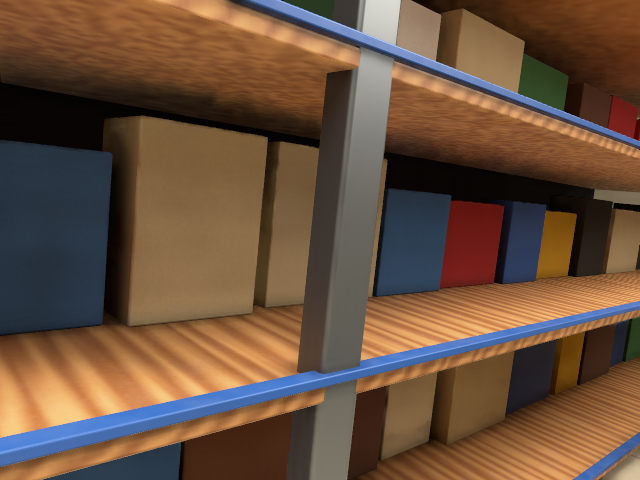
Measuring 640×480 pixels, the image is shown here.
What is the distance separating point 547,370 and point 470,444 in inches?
25.01

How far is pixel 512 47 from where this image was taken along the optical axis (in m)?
1.562

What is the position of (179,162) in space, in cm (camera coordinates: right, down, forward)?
(-24.4, -13.5, 90.2)

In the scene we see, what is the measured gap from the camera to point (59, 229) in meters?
0.814

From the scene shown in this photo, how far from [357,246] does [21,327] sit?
1.746 ft

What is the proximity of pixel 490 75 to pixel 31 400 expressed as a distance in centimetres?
139.8

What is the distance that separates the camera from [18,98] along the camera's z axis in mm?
1191

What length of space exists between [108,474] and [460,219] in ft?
3.764

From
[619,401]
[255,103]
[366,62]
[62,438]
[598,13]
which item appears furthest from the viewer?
[619,401]

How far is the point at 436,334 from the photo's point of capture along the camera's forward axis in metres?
1.050

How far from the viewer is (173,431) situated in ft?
1.896

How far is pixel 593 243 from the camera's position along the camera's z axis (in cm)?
224.7

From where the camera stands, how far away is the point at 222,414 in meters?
0.619

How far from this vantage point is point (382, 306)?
4.118 ft

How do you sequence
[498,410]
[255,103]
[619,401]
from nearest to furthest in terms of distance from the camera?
[255,103] < [498,410] < [619,401]

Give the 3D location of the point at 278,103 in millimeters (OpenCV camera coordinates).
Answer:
(-84, -276, 1049)

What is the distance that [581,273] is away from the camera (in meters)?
2.209

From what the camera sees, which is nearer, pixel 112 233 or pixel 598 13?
pixel 112 233

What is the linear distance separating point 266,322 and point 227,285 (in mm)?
104

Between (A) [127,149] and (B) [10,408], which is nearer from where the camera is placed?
(B) [10,408]

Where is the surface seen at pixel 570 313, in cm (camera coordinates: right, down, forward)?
(67.8, 19.9, 140.5)

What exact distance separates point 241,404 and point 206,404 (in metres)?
0.048

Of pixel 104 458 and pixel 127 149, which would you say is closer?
pixel 104 458
